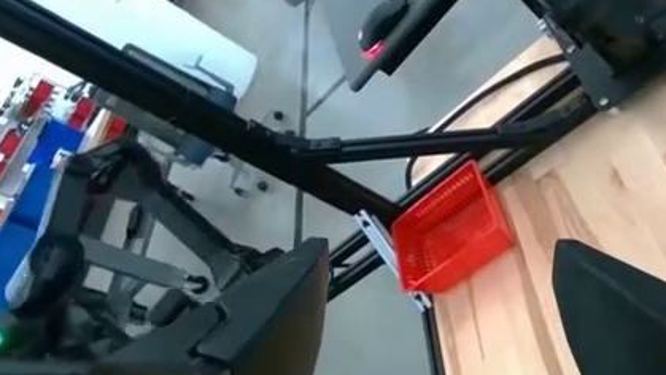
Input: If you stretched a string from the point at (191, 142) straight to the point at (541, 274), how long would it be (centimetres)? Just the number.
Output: 309.6
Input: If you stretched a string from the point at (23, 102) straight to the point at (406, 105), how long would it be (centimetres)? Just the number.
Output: 355.3
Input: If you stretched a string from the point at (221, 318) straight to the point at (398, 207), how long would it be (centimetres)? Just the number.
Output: 63.8
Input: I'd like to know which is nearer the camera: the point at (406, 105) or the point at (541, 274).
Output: point at (541, 274)
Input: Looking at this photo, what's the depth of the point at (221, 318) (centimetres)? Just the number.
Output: 7.3
